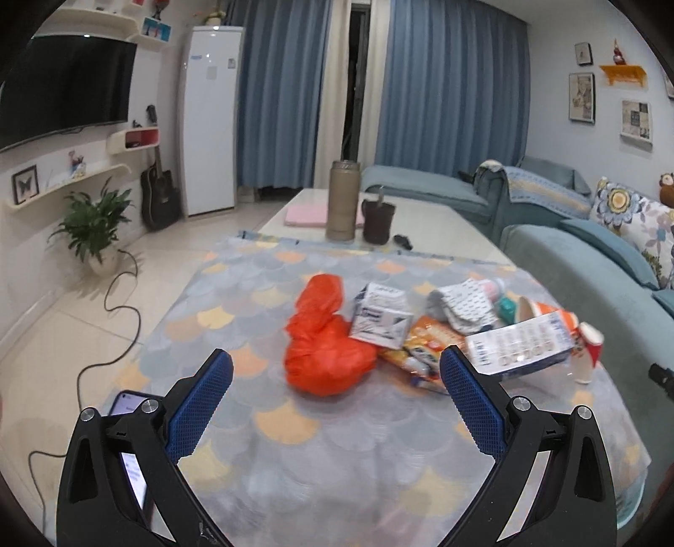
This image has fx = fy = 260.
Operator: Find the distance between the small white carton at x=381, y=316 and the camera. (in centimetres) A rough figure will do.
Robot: Roughly 26 centimetres.
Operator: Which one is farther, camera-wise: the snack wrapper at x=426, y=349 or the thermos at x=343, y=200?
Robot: The thermos.
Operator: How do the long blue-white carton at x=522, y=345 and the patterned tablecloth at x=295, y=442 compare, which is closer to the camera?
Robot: The patterned tablecloth.
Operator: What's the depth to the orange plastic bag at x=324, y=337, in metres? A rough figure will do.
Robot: Roughly 0.25 metres.
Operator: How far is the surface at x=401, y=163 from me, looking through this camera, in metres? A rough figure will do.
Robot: Roughly 2.10 metres.
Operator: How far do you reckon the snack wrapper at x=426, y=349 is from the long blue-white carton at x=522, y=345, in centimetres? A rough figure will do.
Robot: Roughly 11 centimetres.
